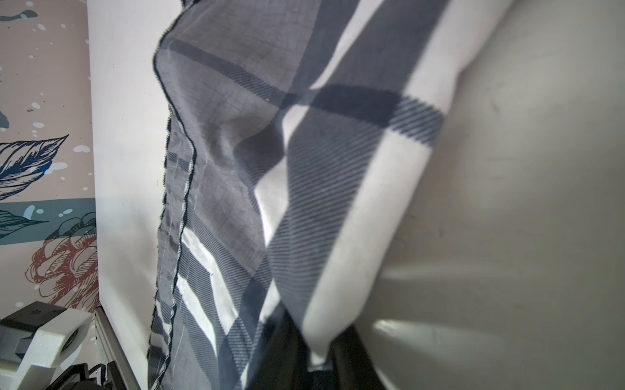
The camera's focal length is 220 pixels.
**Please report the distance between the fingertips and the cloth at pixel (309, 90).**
~8.7 centimeters

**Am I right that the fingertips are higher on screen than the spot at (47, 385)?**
yes

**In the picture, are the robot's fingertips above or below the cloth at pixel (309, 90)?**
below

